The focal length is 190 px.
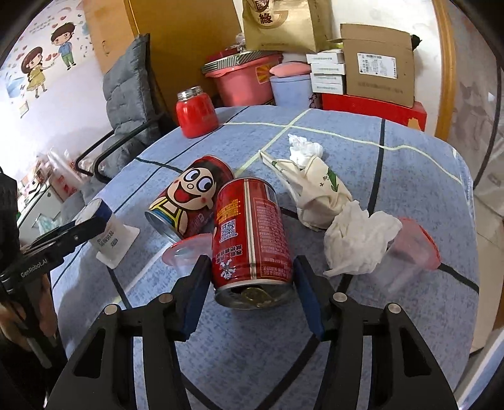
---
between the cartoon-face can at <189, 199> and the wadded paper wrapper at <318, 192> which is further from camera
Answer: The cartoon-face can.
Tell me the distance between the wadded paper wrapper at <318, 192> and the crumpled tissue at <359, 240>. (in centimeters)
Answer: Approximately 4.2 cm.
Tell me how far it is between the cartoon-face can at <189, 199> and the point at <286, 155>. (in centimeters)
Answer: Approximately 14.3 cm.
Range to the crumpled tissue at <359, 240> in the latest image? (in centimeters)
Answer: Approximately 10.4 cm.
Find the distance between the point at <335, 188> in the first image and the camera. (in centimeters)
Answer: Approximately 14.1 cm.
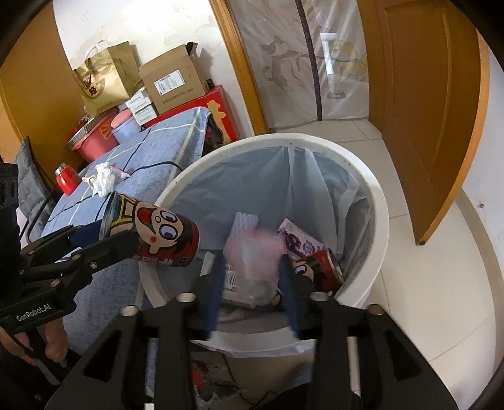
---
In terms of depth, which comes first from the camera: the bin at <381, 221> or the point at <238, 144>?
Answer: The bin at <381, 221>.
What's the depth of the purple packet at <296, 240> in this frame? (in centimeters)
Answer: Approximately 25.8 cm.
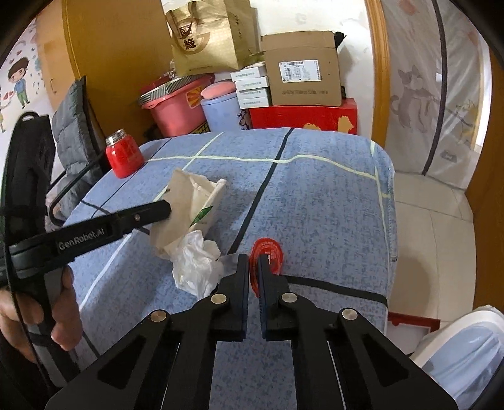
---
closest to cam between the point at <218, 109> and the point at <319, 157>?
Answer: The point at <319, 157>.
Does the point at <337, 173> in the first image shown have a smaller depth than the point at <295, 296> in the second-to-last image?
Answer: No.
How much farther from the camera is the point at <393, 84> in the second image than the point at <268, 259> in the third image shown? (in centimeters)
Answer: 48.4 cm.
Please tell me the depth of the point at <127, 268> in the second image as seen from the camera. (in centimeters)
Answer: Approximately 16.8 cm.
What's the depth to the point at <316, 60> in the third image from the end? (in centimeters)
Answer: Approximately 47.8 cm.
